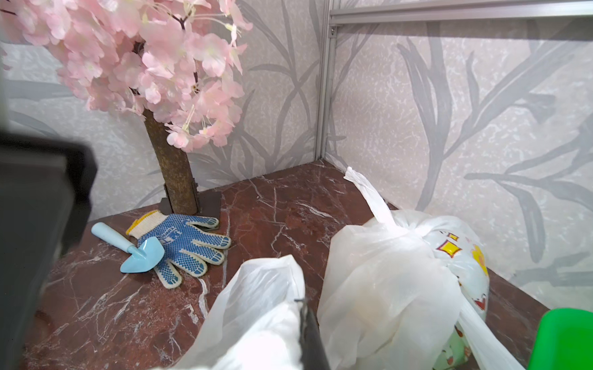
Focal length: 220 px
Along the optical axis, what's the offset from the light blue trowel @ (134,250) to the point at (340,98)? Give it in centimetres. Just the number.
28.3
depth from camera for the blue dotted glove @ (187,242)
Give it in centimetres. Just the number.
44.9
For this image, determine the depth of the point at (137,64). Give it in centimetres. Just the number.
28.7
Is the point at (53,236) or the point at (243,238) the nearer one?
point at (53,236)
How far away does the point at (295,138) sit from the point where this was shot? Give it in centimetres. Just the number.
77.3
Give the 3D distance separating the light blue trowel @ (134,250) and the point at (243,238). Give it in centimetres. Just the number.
19.9
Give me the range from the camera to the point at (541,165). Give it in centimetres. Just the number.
35.9
